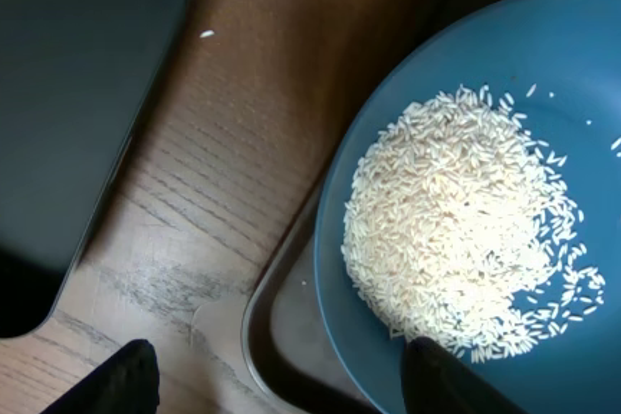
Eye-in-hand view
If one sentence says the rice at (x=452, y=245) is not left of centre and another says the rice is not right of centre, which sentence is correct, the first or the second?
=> the first
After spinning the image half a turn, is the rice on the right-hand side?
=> no
